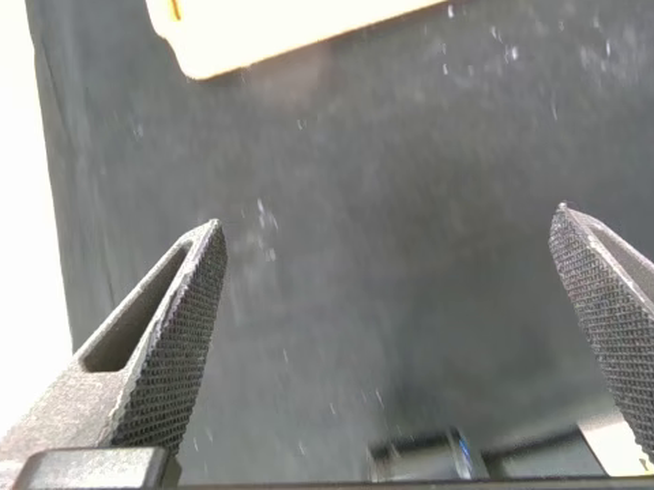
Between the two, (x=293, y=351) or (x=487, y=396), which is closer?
(x=487, y=396)

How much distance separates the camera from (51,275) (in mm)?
496

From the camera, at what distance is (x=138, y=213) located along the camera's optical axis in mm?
480

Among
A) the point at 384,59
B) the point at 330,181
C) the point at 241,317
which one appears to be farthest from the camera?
the point at 384,59

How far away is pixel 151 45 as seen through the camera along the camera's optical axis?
1.805ft

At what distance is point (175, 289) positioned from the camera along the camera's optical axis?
95 mm

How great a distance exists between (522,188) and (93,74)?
0.518 metres

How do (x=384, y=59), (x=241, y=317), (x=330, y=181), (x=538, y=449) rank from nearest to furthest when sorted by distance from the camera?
(x=538, y=449) < (x=241, y=317) < (x=330, y=181) < (x=384, y=59)

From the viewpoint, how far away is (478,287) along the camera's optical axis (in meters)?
0.406

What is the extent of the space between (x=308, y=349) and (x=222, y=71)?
0.336m

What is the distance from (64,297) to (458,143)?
448mm

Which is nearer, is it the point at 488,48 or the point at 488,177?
the point at 488,177

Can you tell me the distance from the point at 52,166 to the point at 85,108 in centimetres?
7.9

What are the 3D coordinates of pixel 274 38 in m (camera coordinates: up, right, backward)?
(0.232, -0.058, -0.497)

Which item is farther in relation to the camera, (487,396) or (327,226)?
(327,226)

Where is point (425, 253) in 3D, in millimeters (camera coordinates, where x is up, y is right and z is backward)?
(-9, 96, -422)

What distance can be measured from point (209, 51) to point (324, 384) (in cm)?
37.5

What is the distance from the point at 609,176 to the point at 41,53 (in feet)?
2.258

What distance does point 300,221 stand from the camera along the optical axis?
45.0cm

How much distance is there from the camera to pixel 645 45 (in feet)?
1.512

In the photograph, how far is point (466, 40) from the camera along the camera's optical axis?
0.491 m

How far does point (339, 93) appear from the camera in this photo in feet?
1.610

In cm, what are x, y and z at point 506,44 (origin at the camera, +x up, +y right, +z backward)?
(22.7, 20.3, -48.3)
